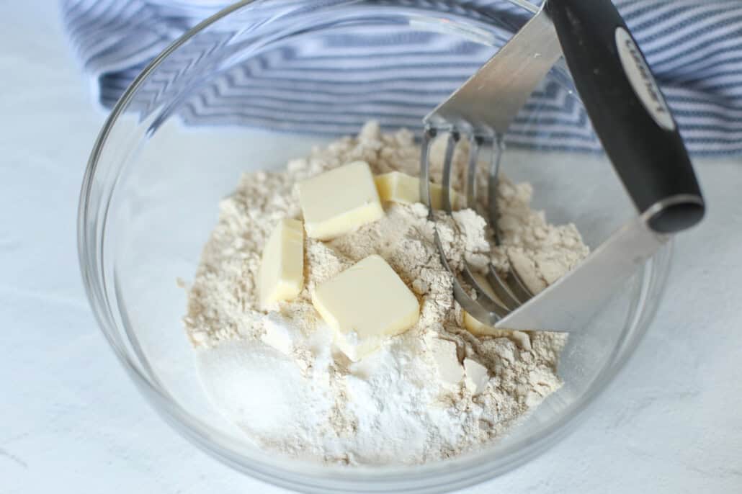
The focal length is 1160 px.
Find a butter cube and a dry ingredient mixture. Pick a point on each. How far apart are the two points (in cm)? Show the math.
Butter cube: at (366, 306), depth ≈ 41.8 cm
Dry ingredient mixture: at (398, 374), depth ≈ 42.0 cm
Difference across the image ≈ 2.7 cm
Depth difference = 42.0 - 41.8 = 0.2 cm
Distance = √(difference across the image² + depth difference²) = √(2.7² + 0.2²) = 2.7 cm
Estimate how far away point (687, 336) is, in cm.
48.3
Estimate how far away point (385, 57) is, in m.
0.548
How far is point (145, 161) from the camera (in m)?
0.521
